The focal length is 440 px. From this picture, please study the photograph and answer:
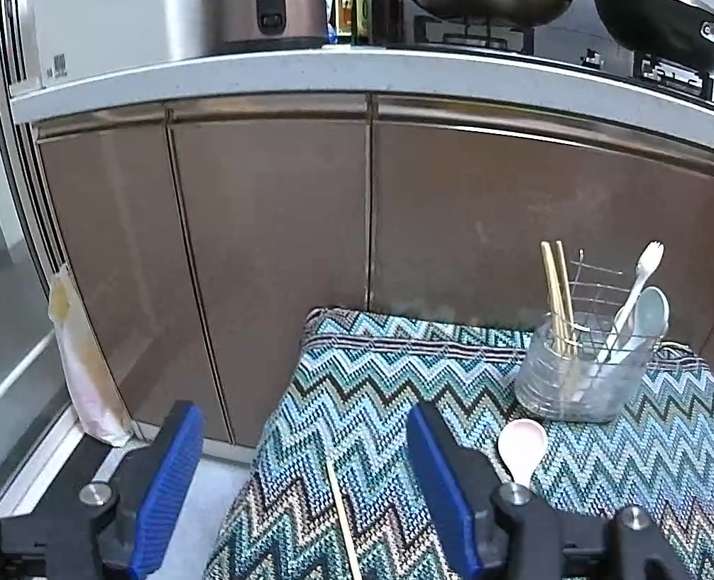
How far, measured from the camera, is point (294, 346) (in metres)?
0.661

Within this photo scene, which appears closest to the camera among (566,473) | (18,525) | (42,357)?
(18,525)

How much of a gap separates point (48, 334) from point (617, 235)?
116.3cm

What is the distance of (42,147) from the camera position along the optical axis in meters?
0.528

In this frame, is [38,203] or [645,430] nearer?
[645,430]

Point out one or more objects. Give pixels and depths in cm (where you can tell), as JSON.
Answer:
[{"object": "loose chopstick", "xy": [353, 561], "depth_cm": 30.2}, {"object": "clear utensil holder", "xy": [582, 376]}, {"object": "white spoon", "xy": [522, 447], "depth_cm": 39.1}]

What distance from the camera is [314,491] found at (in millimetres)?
353

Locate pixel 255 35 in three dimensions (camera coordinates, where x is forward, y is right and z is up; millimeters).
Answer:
(451, -114, 309)

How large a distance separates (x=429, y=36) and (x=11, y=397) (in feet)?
3.832

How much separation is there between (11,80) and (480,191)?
889mm

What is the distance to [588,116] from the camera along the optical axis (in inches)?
16.22

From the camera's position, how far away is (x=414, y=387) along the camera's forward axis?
480 millimetres

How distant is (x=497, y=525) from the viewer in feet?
0.234

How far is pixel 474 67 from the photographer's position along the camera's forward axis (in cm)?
40.4

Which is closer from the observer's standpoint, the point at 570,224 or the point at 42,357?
the point at 570,224

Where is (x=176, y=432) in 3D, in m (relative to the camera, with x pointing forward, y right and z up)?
(0.093, -0.042, -0.034)

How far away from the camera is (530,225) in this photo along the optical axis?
0.500 meters

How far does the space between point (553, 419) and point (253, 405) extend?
1.727 feet
